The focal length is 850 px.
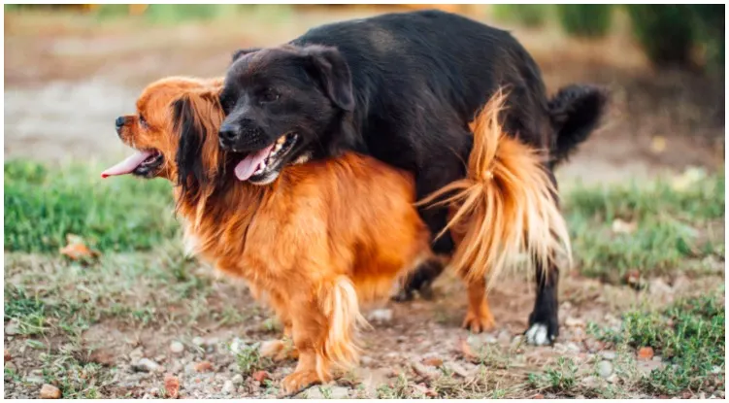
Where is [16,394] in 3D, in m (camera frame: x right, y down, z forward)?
(-1.47, 0.81, 3.57)

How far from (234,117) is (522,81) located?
1481 millimetres

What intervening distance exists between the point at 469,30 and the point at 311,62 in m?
0.99

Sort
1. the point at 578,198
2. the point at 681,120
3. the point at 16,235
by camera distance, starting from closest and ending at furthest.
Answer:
the point at 16,235, the point at 578,198, the point at 681,120

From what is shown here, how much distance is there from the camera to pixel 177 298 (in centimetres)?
438

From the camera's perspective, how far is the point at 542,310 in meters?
4.18

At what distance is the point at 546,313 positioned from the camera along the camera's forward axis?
13.7ft

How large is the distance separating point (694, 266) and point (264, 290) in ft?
8.50

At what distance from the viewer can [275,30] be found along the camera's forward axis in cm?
1129

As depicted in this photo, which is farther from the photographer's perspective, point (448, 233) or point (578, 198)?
point (578, 198)

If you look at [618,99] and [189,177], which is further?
[618,99]

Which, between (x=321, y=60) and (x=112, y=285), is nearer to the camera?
(x=321, y=60)

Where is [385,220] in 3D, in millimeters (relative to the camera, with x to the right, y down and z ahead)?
(95, 86, 3777)

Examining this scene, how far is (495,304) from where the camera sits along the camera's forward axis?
4.62m

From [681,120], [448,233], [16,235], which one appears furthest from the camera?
[681,120]

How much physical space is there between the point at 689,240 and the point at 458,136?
224cm

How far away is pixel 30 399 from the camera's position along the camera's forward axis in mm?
3521

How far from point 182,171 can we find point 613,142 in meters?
5.61

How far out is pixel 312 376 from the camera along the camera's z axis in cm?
373

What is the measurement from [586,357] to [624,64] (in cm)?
674

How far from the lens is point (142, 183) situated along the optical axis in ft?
19.0

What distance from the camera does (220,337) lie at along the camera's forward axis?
414 cm

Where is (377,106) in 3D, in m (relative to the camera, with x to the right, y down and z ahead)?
(0.05, -0.40, 3.55)
